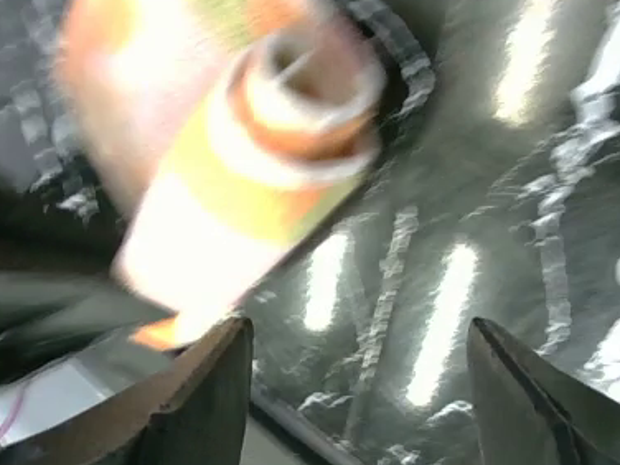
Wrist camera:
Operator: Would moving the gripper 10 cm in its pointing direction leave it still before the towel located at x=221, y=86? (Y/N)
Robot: N
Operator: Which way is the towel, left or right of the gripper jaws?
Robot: left
